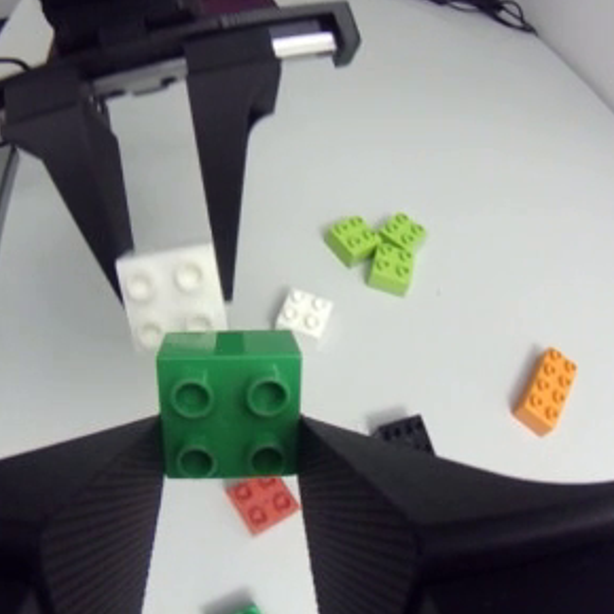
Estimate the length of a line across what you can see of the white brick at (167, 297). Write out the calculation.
Actual span ≈ 3.0 cm
Edge pixels: (125, 306), (219, 288)
Apparent span = √((219 − 125)² + (306 − 288)²) = 96 px
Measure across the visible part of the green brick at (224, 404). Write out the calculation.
Actual span ≈ 3.3 cm
Edge pixels: (160, 406), (300, 403)
Apparent span = √((300 − 160)² + (406 − 403)²) = 140 px
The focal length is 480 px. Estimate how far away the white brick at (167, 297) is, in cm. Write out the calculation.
Distance = focal length × actual span ÷ apparent span = 480 × 3.0 ÷ 96 = 15.0 cm
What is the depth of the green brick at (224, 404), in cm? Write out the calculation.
Distance = focal length × actual span ÷ apparent span = 480 × 3.3 ÷ 140 = 11.3 cm
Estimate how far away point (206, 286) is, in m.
0.146
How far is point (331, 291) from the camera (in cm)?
36.3
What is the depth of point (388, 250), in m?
0.361
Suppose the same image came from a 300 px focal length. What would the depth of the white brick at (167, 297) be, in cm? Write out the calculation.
Distance = focal length × actual span ÷ apparent span = 300 × 3.0 ÷ 96 = 9.4 cm
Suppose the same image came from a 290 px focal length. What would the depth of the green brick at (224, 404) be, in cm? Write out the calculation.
Distance = focal length × actual span ÷ apparent span = 290 × 3.3 ÷ 140 = 6.8 cm
